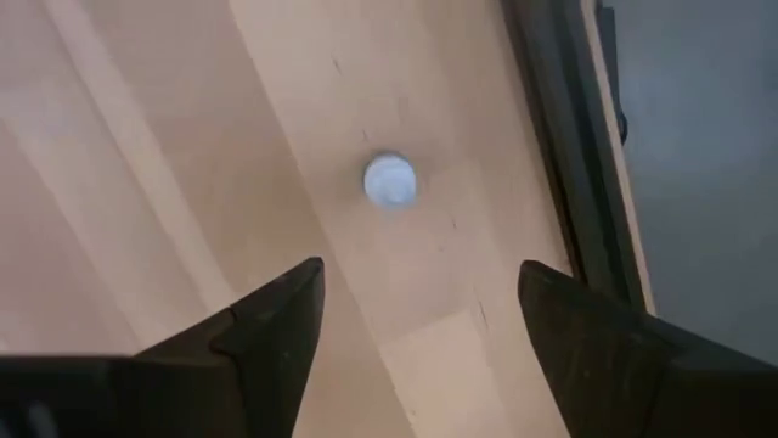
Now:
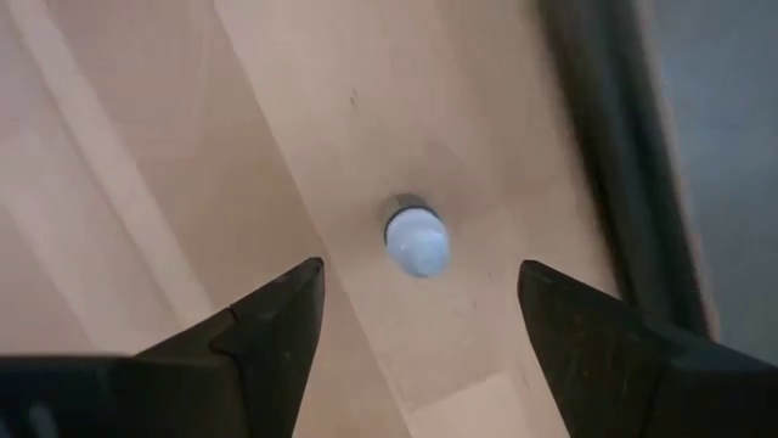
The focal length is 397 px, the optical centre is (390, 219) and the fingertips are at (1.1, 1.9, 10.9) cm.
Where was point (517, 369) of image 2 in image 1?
[476, 306]
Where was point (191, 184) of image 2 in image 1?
[193, 137]
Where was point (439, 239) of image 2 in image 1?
[408, 178]
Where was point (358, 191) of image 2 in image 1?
[340, 145]
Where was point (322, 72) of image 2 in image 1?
[309, 37]
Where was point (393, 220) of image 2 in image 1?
[369, 165]
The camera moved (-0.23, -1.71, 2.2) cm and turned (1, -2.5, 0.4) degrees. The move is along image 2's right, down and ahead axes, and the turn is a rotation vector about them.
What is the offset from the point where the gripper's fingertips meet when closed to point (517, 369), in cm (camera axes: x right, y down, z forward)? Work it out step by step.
In image 1: (476, 306)
Lens distortion: small
With the camera's turn undone = (476, 306) rotated by (-1, 2.5, -0.4) degrees = (495, 314)
Parallax in y = 314 − 369 = -55 px
Pixels from centre = 314 − 219 = 95 px
Depth = (focal length × move down − pixels from centre × move ahead) / parallax = (397 × (-1.71) − 95 × 2.2) / (-55) = (-678.87 − 209) / (-55) = -887.87 / (-55) = 16.1 cm
Right of the camera = (x − centre x) × depth / focal length = (517 − 390) × 16.1 / 397 = 5.2 cm
Down from the camera = (y − centre y) × depth / focal length = (369 − 219) × 16.1 / 397 = 6.1 cm
Offset = (right, down, depth) − fingertips = (5.2, 6.1, 16.1) − (1.1, 1.9, 10.9) = (4.1, 4.2, 5.2) cm
Is that point where the fingertips would close? no
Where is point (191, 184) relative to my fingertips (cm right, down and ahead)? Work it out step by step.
In image 1: (193, 137)
Lens distortion: small
With the camera's turn undone = (193, 137) rotated by (-1, 2.5, -0.4) degrees = (214, 147)
Parallax in y = 147 − 184 = -37 px
Pixels from centre = 147 − 219 = -72 px
Depth = (focal length × move down − pixels from centre × move ahead) / parallax = (397 × (-1.71) − (-72) × 2.2) / (-37) = (-678.87 − (-158.4)) / (-37) = -520.47 / (-37) = 14.1 cm
Right of the camera = (x − centre x) × depth / focal length = (191 − 390) × 14.1 / 397 = -7.1 cm
Down from the camera = (y − centre y) × depth / focal length = (184 − 219) × 14.1 / 397 = -1.2 cm
Offset = (right, down, depth) − fingertips = (-7.1, -1.2, 14.1) − (1.1, 1.9, 10.9) = (-8.2, -3.1, 3.2) cm
Is that point where the fingertips would close? no
